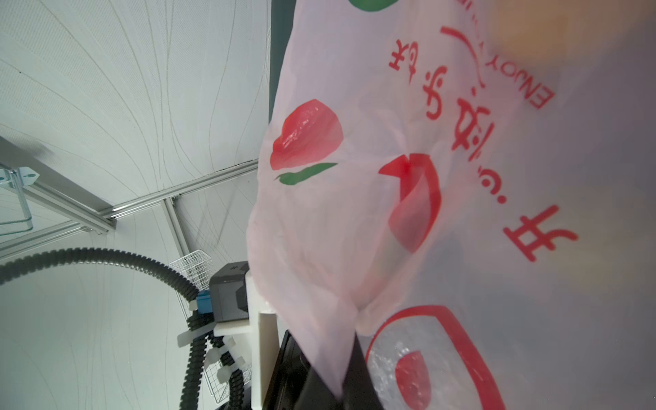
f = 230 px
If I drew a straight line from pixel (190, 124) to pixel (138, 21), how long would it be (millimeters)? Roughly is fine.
Approx. 266 millimeters

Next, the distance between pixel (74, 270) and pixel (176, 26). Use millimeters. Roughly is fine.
Approx. 747 millimeters

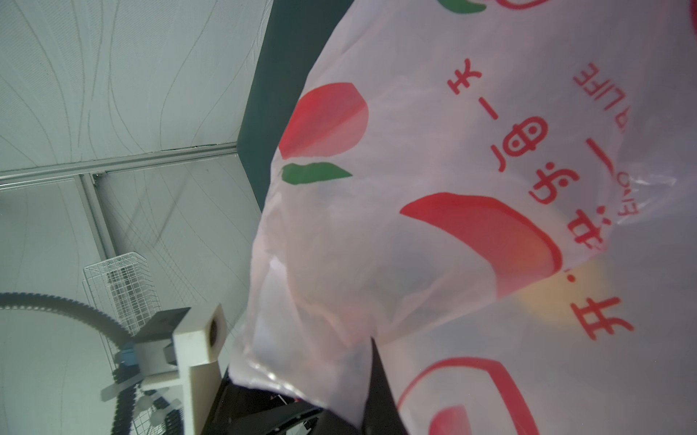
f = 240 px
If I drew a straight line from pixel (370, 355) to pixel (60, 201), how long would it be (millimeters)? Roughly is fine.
Approx. 908 millimeters

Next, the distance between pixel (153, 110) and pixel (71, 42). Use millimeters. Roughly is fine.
Approx. 199 millimeters

